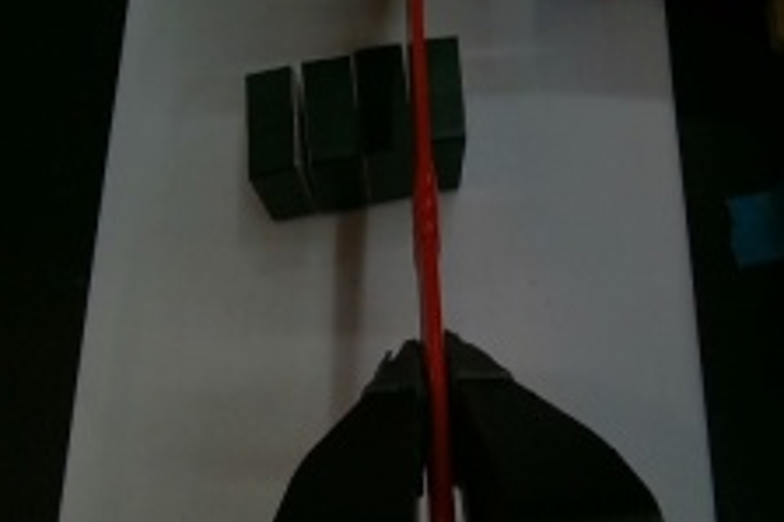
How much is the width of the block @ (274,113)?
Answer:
Around 0.019 meters.
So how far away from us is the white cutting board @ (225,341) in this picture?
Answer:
Around 0.237 meters.
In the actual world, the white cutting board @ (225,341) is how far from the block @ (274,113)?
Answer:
Around 0.076 meters.
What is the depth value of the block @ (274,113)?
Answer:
Around 0.215 meters.
